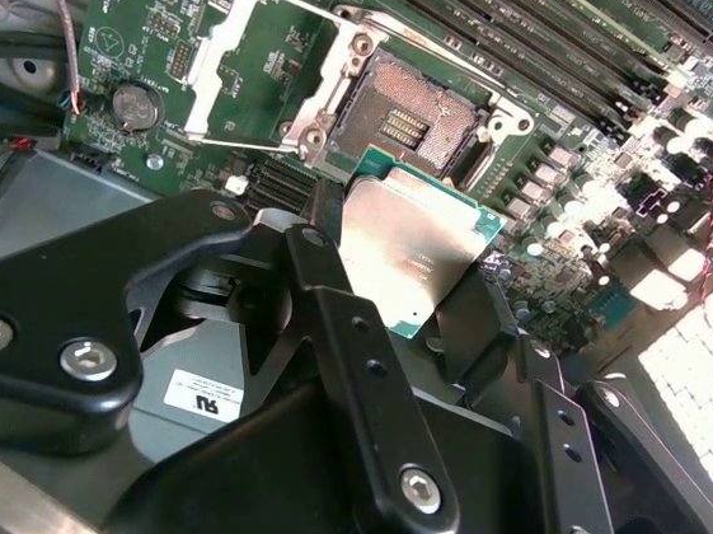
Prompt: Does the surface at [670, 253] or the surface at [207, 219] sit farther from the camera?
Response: The surface at [670, 253].

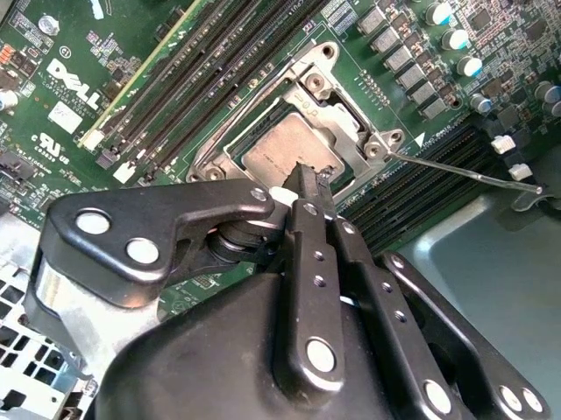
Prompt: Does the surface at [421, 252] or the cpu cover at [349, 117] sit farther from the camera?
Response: The surface at [421, 252].

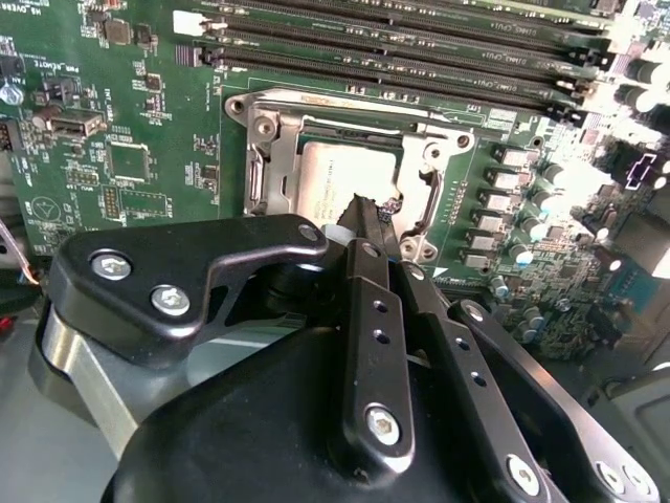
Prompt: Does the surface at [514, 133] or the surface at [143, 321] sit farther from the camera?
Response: The surface at [514, 133].

